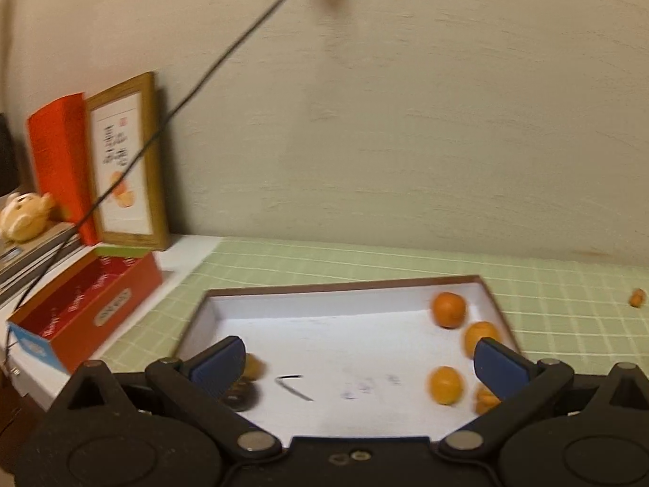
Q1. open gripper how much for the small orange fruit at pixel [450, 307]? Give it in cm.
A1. 3.8 cm

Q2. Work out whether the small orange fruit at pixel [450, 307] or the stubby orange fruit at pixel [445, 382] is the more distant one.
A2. The small orange fruit

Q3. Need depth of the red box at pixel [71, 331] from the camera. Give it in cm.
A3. 31.9 cm

